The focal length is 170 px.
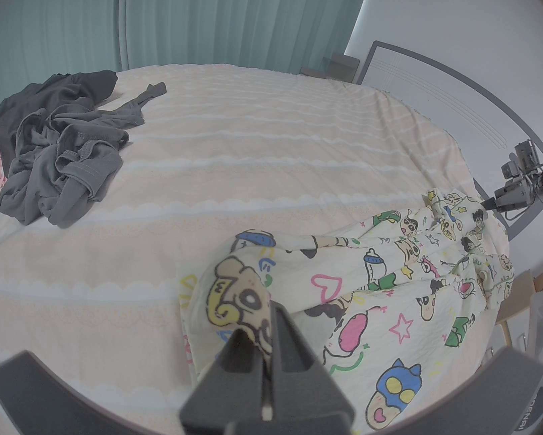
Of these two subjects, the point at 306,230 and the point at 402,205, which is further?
the point at 402,205

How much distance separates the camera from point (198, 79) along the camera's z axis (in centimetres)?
48.4

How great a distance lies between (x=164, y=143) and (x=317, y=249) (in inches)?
9.91

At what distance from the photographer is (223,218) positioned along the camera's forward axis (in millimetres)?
163

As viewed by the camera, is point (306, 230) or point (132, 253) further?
point (306, 230)

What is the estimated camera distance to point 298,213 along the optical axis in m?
0.19

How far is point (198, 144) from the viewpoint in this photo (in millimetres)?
230

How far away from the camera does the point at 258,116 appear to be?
32.9 cm

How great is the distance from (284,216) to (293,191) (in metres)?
0.04

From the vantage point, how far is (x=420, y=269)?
16.1cm

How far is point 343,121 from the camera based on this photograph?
430 millimetres

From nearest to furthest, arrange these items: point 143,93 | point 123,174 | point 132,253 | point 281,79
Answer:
point 132,253 < point 123,174 < point 143,93 < point 281,79

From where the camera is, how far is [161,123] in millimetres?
256

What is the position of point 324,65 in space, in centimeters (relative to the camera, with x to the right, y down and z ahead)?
(50.4, -139.1, 123.9)

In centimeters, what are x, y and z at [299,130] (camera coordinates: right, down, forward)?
(5.7, -17.3, 32.2)

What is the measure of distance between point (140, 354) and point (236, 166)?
0.690 ft

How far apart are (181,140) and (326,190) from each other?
22.3cm

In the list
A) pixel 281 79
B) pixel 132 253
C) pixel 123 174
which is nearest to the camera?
pixel 132 253

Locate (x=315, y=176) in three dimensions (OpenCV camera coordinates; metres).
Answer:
(0.061, -0.057, 0.235)

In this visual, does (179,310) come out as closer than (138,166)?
Yes

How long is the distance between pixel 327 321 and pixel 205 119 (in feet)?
1.14

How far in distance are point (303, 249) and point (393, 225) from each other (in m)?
0.15

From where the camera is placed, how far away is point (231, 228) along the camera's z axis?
0.16m
